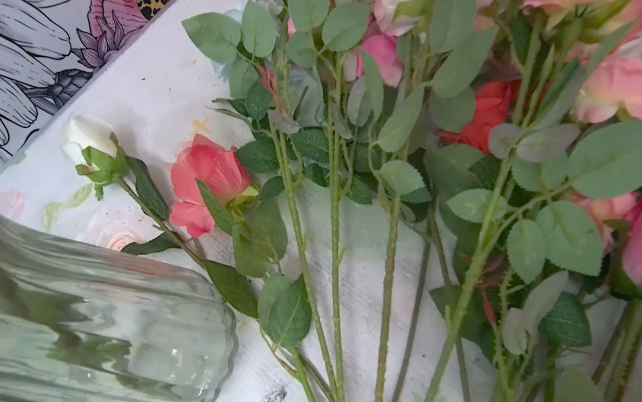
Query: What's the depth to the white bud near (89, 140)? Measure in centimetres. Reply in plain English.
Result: From the viewpoint of this photo, the white bud near (89, 140) is 30.1 cm away.
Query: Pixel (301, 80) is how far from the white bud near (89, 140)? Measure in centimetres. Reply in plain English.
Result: Straight-line distance, the white bud near (89, 140) to pixel (301, 80): 19.2 cm.
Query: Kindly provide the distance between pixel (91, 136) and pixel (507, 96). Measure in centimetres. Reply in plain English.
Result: Between pixel (91, 136) and pixel (507, 96), the distance is 33.2 cm.
